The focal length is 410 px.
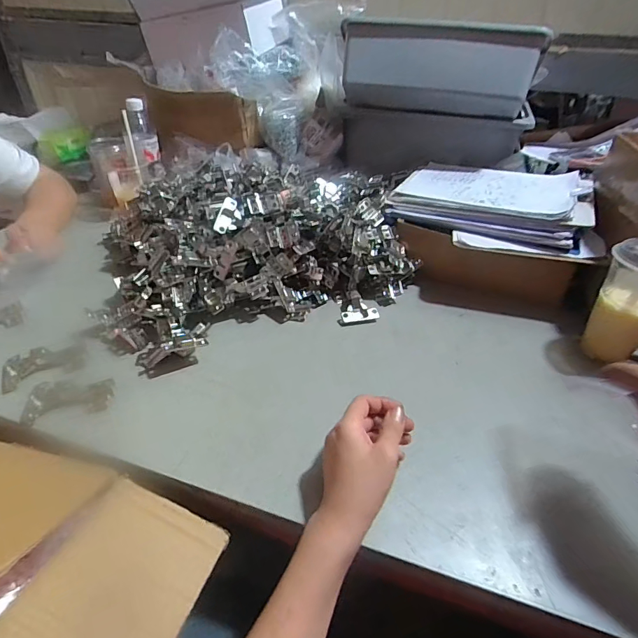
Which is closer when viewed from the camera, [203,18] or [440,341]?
[440,341]

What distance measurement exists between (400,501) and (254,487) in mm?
147

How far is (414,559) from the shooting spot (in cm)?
36.8

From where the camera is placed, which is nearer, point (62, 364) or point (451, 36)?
point (62, 364)

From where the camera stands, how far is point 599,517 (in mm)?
404

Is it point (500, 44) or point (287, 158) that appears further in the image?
point (287, 158)

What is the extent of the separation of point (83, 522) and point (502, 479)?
413mm

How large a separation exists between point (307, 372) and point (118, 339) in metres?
0.266

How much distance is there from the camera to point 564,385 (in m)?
0.498

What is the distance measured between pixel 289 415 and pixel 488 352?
289mm

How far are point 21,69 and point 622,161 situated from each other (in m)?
1.651

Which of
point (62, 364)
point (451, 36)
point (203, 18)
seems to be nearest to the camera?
point (62, 364)

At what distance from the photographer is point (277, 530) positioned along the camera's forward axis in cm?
38.4

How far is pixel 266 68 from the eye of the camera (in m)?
0.909

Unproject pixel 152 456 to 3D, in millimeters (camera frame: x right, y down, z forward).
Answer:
(-177, 147, 441)

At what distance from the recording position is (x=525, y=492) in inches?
16.66

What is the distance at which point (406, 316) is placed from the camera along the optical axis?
654 millimetres

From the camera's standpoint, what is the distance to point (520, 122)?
802mm

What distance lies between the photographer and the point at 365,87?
0.850 metres

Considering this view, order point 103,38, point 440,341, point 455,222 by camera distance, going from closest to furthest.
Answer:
point 440,341 → point 455,222 → point 103,38

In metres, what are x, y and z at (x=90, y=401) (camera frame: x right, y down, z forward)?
(-0.269, 0.098, 0.487)

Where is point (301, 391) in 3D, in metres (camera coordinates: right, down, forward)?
(-0.024, 0.096, 0.546)

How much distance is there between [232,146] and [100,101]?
672 millimetres
